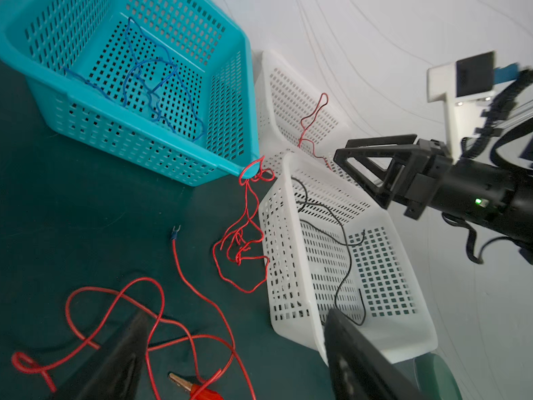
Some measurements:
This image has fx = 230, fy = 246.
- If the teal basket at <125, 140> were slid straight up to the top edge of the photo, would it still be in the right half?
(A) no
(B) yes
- (A)
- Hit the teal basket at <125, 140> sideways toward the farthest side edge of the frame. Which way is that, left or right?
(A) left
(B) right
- (B)
